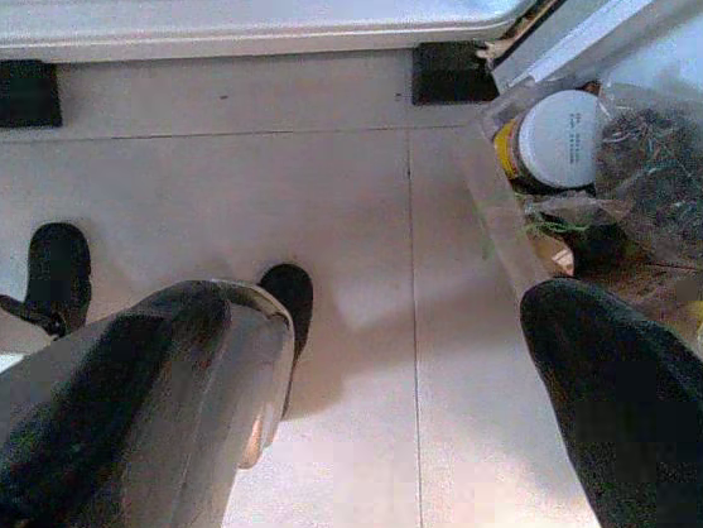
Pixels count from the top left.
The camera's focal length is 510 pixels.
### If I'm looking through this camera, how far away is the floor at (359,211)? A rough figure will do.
62 centimetres

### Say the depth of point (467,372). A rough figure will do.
64 centimetres

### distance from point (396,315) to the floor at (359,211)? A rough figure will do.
13 centimetres

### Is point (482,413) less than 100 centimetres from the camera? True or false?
true

